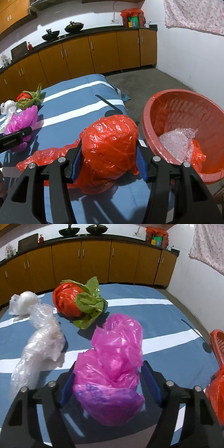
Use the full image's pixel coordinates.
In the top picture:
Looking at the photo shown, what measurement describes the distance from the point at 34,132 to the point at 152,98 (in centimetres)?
31.2

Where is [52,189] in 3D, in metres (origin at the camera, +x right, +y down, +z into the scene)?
(-0.034, 0.045, 0.042)

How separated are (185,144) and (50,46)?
1696mm

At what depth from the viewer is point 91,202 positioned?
102 mm

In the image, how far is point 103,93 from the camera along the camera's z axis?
0.30 m

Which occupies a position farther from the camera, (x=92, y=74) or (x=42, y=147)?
(x=92, y=74)

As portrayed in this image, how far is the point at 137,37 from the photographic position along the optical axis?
4.451 feet

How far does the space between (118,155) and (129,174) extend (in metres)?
0.07

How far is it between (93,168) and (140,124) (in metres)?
0.81

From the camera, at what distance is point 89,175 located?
0.09m

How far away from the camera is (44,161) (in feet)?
0.30

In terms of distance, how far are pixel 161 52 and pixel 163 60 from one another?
0.487ft

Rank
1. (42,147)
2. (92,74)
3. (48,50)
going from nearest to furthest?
(42,147), (92,74), (48,50)

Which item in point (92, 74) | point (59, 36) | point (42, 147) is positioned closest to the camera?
point (42, 147)

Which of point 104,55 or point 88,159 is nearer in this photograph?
point 88,159

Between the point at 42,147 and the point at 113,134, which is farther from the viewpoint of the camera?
the point at 42,147

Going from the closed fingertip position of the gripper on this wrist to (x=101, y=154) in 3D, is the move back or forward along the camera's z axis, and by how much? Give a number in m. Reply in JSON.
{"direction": "back", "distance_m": 0.043}

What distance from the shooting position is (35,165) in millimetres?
57

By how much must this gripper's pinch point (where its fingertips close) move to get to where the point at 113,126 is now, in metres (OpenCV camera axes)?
(0.003, -0.023, -0.030)

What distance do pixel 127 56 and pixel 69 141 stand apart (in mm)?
1691

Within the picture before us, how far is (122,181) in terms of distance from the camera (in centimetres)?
12.3

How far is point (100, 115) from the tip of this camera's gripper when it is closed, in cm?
10.6

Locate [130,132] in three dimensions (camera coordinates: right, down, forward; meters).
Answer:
(0.017, 0.019, 0.097)

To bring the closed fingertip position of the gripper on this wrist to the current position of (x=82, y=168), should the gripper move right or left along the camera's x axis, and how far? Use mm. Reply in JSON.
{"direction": "left", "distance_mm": 27}

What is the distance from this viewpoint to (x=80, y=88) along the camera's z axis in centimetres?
34.5

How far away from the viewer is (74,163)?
0.07 metres

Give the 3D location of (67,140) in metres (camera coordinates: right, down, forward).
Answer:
(-0.087, 0.055, 0.188)
